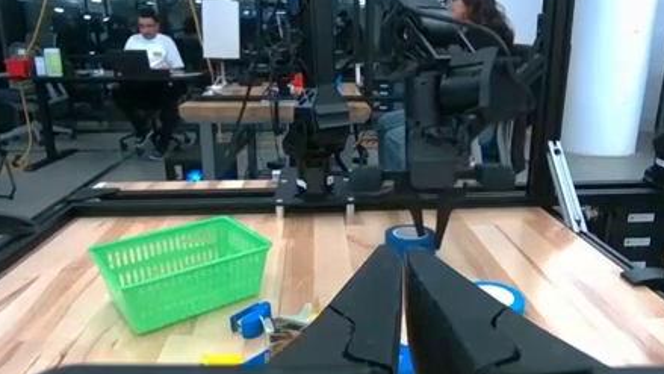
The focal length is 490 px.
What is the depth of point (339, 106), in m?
0.72
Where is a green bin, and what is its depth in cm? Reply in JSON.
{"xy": [179, 271], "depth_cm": 43.9}
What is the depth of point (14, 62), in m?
3.62
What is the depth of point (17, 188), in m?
3.54
